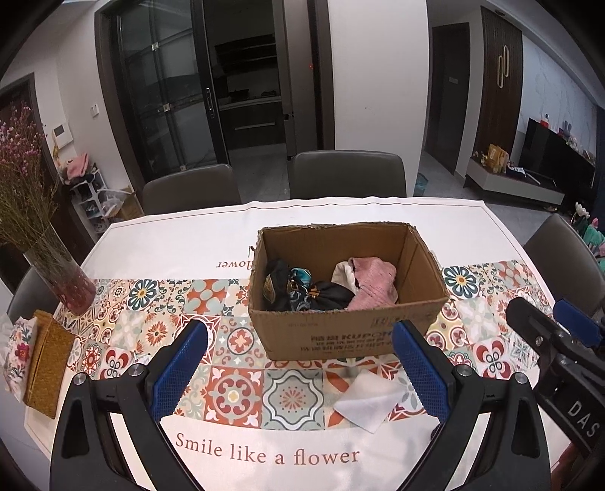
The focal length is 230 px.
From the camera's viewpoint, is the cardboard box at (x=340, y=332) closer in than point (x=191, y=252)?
Yep
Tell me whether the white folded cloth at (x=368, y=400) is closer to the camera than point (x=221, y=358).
Yep
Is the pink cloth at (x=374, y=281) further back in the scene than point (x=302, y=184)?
Nope
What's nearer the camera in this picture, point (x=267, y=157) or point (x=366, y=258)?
Point (x=366, y=258) sits closer.
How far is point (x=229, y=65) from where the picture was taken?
The depth is 2515 mm.
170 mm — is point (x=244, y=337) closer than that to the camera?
Nope
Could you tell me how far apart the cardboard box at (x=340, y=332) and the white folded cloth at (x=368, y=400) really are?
About 124 mm.
